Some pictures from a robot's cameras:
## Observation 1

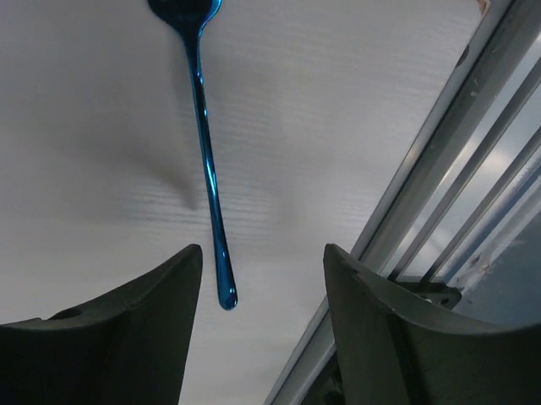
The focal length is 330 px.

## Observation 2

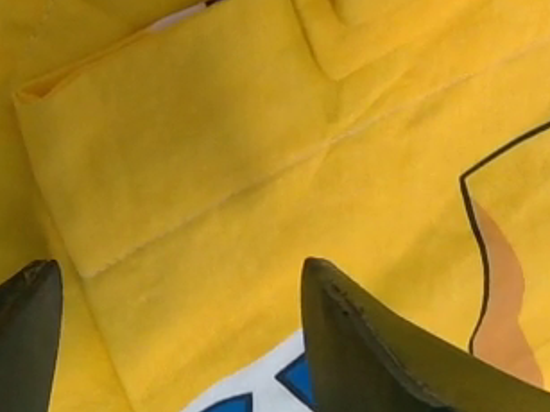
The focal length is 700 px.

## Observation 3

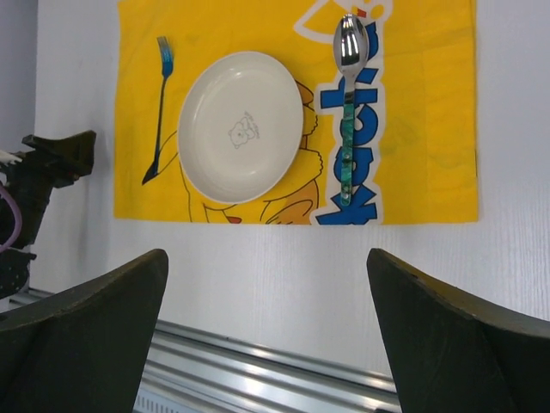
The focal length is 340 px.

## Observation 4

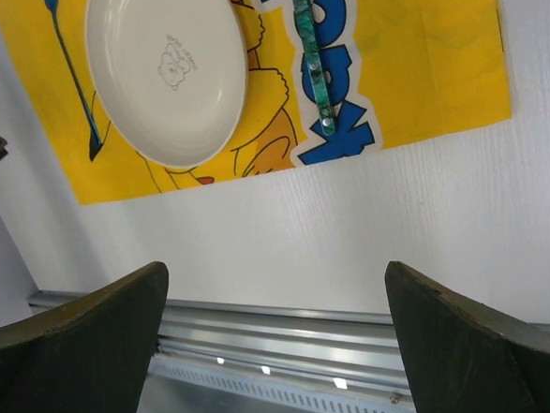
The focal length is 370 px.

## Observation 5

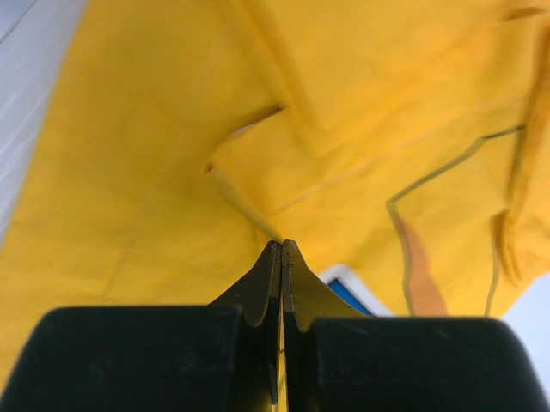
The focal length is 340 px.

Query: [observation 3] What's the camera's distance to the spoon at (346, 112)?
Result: 38.6 cm
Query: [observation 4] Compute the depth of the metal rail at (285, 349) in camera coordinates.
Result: 45.6 cm
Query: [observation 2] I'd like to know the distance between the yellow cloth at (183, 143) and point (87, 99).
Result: 2.5 cm
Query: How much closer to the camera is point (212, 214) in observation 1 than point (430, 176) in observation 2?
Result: 3.2 cm
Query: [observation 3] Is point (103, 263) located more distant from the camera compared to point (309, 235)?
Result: yes
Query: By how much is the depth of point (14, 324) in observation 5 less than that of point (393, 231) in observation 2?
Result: 4.7 cm
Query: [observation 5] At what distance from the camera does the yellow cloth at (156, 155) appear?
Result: 14.7 cm
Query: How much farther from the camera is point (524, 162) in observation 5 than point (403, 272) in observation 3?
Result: 10.2 cm
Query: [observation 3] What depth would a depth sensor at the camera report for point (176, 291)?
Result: 52.3 cm
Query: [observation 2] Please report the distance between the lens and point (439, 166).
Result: 19.2 cm
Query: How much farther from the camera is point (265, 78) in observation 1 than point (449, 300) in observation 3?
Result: 4.0 cm
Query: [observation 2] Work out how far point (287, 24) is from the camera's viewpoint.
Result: 15.2 cm
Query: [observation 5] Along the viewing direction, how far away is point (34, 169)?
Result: 13.2 cm
